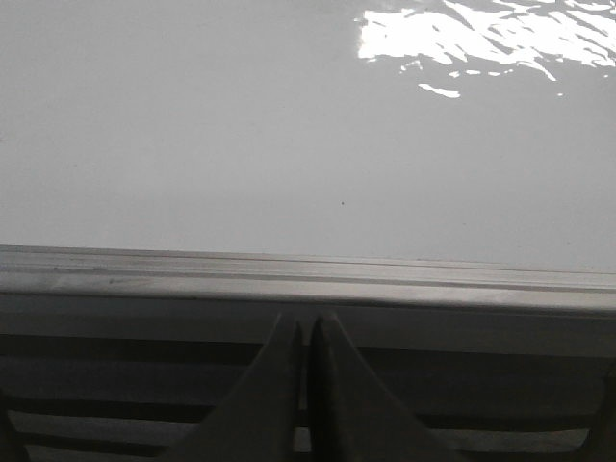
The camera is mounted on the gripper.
<question>Could you estimate how far point <18, 218> is from the camera? Reply in plain English.</question>
<answer>Point <18, 218> is at a depth of 202 mm.</answer>
<question>Quick one: depth of point <359, 142>? Reply in plain English.</question>
<answer>The estimated depth of point <359, 142> from the camera is 209 mm.</answer>
<question>From the camera, how far is point <265, 299>? Reply in plain English.</question>
<answer>Along the camera's viewing axis, point <265, 299> is 181 mm out.</answer>
<question>How far off is point <18, 218> from point <50, 248>? Reply in plain English.</question>
<answer>Between point <50, 248> and point <18, 218>, the distance is 19 mm.</answer>
